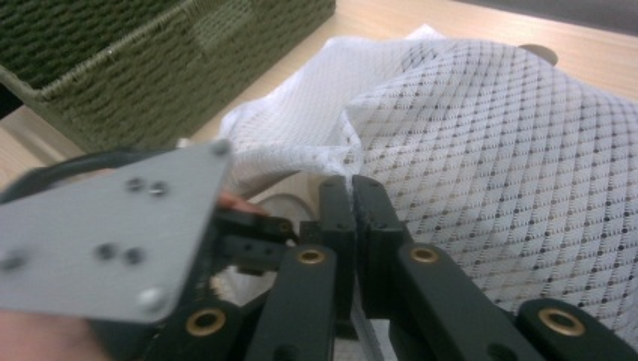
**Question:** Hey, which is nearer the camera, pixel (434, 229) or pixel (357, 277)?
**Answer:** pixel (357, 277)

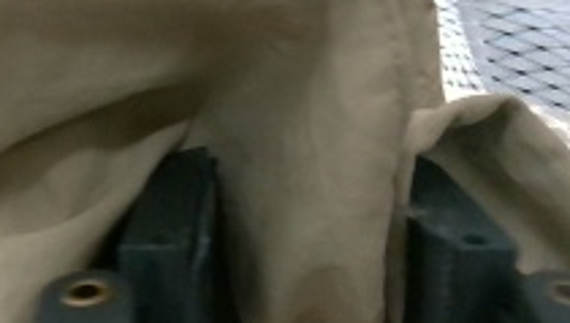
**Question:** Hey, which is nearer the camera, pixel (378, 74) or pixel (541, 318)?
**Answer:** pixel (541, 318)

